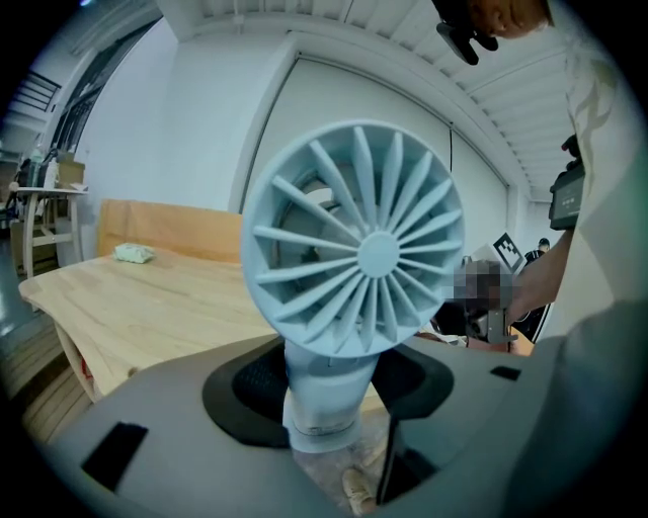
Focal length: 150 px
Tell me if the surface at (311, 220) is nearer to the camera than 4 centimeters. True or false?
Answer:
false
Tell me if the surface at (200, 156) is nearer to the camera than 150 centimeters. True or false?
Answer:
true
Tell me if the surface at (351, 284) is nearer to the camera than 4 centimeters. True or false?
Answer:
false
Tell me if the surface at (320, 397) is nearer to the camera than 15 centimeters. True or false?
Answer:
true
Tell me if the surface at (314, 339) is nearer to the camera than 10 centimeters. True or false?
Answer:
true
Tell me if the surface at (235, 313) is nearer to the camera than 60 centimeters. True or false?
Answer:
true
